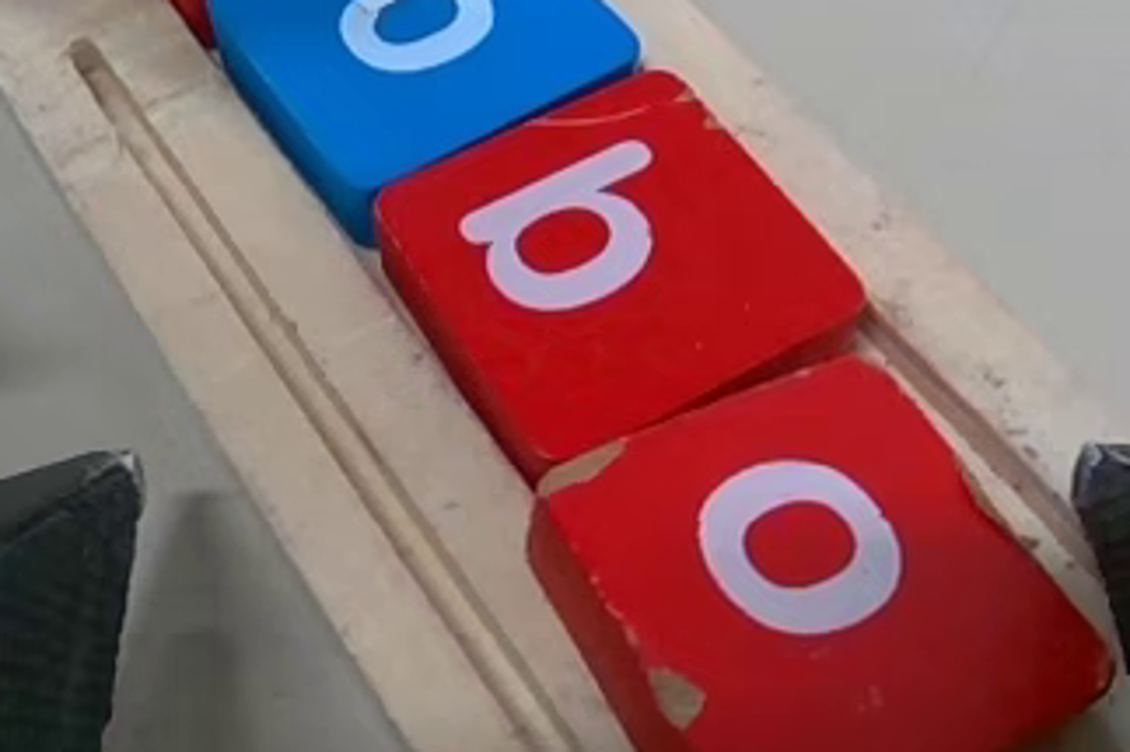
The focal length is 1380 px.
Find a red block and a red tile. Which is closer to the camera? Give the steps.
Red block: at (809, 624), depth ≈ 9.1 cm
Red tile: at (606, 267), depth ≈ 11.1 cm
Compare the depths: 9.1 < 11.1
Answer: red block
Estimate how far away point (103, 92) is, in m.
0.139
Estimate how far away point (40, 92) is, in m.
0.139
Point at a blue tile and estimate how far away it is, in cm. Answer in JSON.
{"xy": [428, 22], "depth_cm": 12.8}
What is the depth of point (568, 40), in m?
0.125
